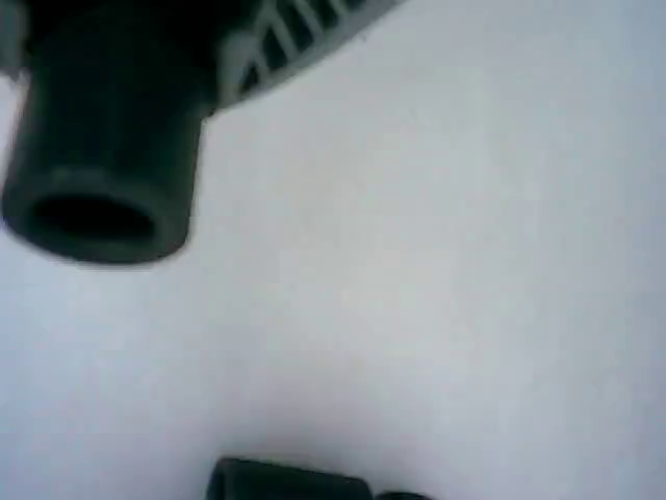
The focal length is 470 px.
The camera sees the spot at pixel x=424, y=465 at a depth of 0.209 m.
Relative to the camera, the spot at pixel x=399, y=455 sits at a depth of 0.212 m.
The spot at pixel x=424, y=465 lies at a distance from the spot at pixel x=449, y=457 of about 0.011 m.
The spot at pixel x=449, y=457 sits 0.208 m from the camera.
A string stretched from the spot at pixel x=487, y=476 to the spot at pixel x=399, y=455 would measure 0.038 m.
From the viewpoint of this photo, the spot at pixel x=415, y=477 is 0.209 m away.
